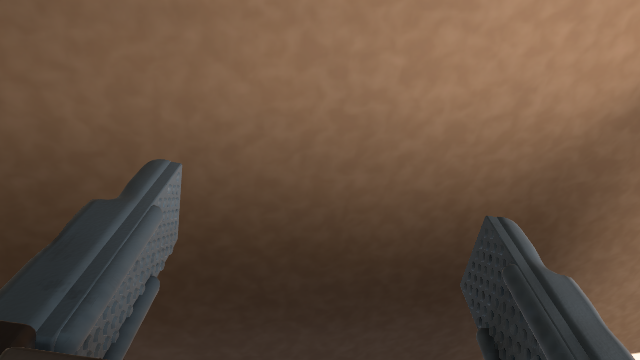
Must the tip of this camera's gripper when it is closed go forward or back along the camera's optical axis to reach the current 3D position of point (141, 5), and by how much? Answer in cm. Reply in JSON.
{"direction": "forward", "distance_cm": 62.1}

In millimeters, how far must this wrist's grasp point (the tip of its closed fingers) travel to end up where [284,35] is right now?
750

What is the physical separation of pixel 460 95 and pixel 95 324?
99.0cm

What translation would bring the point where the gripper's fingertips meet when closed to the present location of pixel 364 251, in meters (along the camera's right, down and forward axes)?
(0.115, 0.175, 1.107)

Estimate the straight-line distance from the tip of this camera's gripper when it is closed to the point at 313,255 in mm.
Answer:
1095

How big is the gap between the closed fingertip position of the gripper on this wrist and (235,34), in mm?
746

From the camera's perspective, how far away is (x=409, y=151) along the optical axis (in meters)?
1.07

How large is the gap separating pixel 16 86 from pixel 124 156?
0.22m

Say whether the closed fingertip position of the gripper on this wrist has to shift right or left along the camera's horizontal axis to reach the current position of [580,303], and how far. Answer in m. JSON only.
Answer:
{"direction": "right", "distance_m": 0.059}

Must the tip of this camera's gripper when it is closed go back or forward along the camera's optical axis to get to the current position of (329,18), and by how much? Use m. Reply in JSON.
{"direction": "forward", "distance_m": 0.691}

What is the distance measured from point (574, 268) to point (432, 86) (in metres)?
0.90

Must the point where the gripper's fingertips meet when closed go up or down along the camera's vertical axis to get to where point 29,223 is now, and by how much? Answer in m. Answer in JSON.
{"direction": "down", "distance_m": 0.077}

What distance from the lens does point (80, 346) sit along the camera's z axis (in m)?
0.08

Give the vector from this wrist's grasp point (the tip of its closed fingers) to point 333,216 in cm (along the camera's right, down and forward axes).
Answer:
(3.0, 7.4, 100.4)

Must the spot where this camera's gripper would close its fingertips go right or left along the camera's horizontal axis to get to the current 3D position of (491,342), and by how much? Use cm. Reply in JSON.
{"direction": "right", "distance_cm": 4.4}

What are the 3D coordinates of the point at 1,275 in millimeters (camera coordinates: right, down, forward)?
(-727, 218, 1083)

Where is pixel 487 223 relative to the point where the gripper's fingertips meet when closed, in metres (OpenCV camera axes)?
(0.049, -0.002, -0.006)

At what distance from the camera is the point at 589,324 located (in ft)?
0.35

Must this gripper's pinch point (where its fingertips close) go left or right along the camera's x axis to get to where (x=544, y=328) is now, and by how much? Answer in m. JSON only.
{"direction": "right", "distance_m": 0.046}

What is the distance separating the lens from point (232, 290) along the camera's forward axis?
4.141ft
